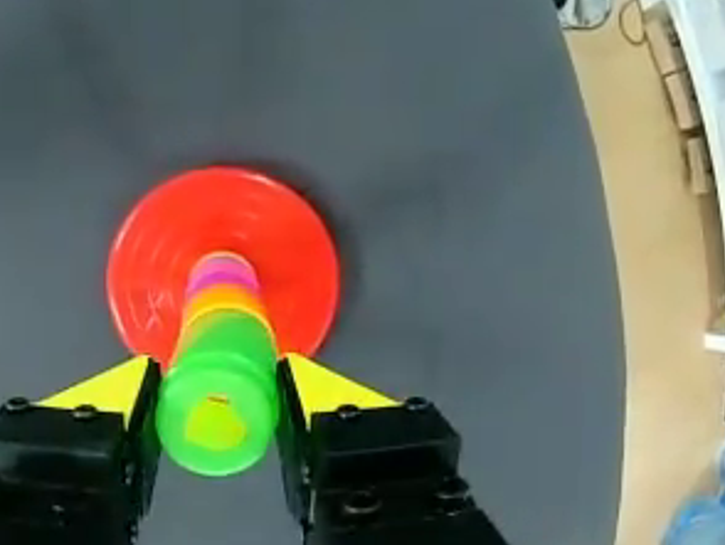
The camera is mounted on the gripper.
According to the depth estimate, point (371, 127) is 41 cm from the camera.
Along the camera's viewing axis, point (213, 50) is 37 cm out.
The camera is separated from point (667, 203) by 138 cm.
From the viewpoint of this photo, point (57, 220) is 35 cm away.
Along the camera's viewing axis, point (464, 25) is 42 cm out.
